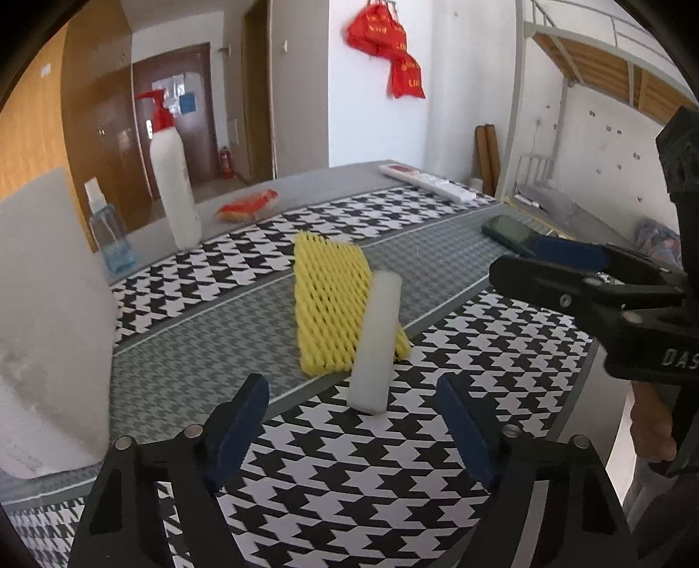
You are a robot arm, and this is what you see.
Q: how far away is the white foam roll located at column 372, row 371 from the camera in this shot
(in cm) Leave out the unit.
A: 14
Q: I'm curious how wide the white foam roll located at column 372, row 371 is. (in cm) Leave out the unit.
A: 2
